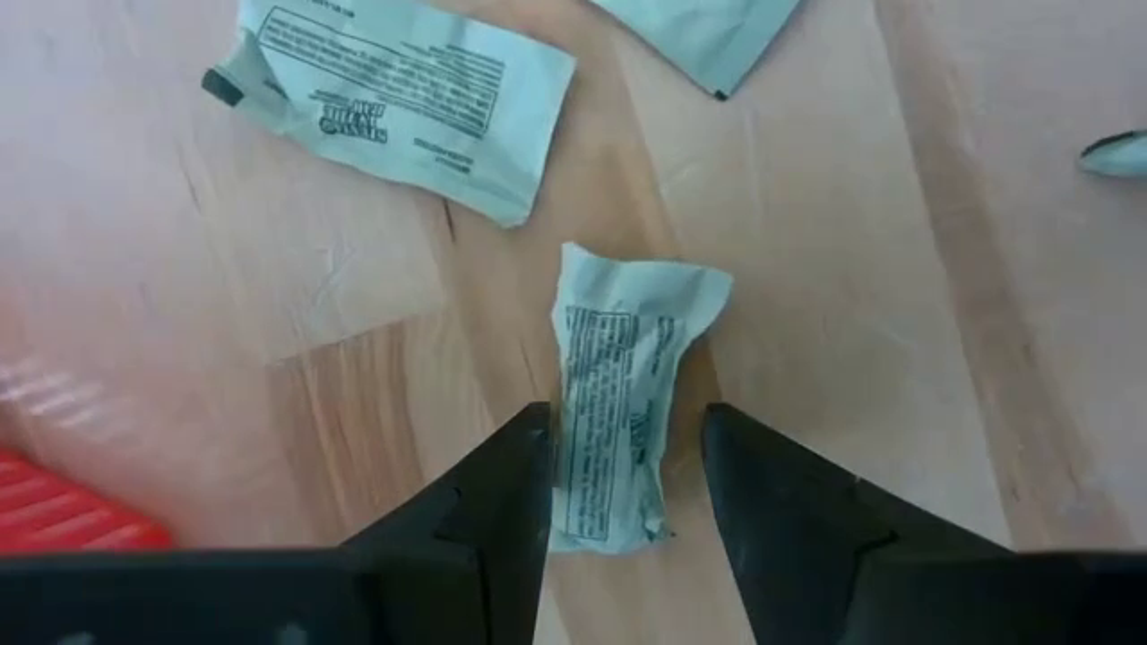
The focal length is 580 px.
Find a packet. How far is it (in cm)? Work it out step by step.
Location: (635, 307)
Endpoints: (597, 551), (648, 261)
Size in pixels = √((648 - 597)² + (551 - 261)²) = 294 px
Real size ≈ 5.4 cm
Distance = focal length × real size / size in pixels = 580 × 5.4 / 294 = 10.7 cm
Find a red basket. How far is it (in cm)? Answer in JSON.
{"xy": [58, 518], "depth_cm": 10.6}
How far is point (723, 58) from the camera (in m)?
0.100
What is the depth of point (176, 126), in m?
0.110
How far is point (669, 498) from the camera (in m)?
0.113
